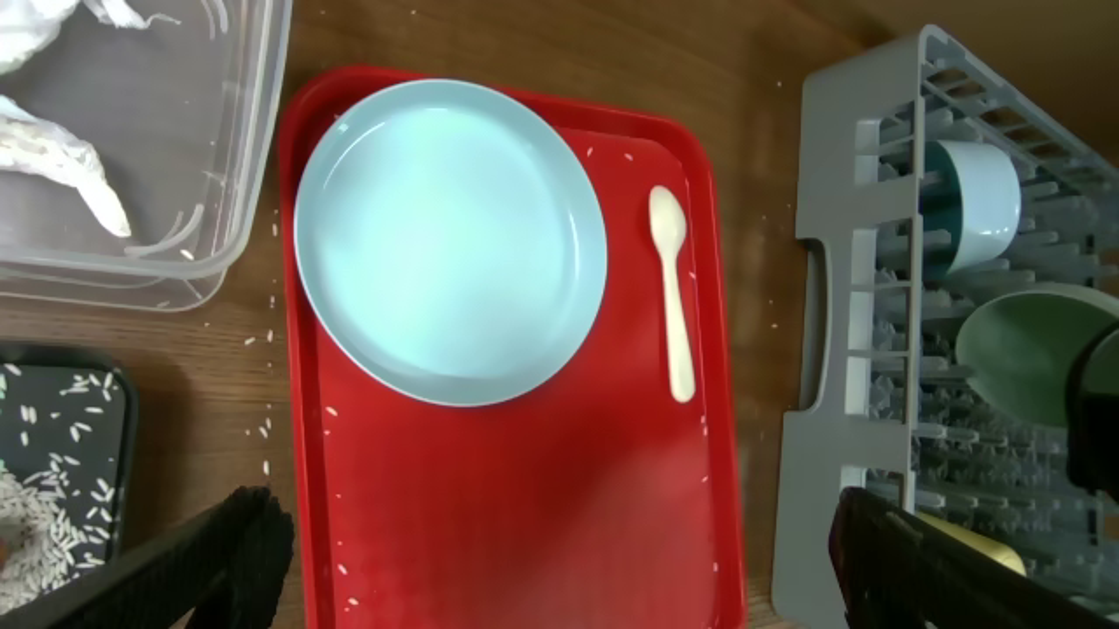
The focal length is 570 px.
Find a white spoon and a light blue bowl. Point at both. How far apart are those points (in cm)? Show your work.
White spoon: pixel (672, 315), depth ≈ 41.2 cm
Light blue bowl: pixel (973, 200), depth ≈ 43.1 cm
Gap across the image ≈ 25.2 cm
Depth gap = 43.1 - 41.2 = 1.9 cm
Total distance = sqrt(gap across the image^2 + depth gap^2) = sqrt(25.2^2 + 1.9^2) = 25.3 cm
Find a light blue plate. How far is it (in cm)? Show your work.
Pixel: (450, 236)
Opposite edges: (333, 124), (567, 359)
Apparent span = sqrt((567 - 333)^2 + (359 - 124)^2) = 332 px
Actual span ≈ 18.3 cm
Distance from the camera = focal length * actual span / apparent span = 570 * 18.3 / 332 = 31.4 cm
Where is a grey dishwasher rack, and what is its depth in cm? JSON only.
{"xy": [820, 350], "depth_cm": 47.4}
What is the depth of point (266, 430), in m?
0.28
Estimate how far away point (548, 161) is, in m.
0.36
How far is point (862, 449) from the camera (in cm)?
41.8
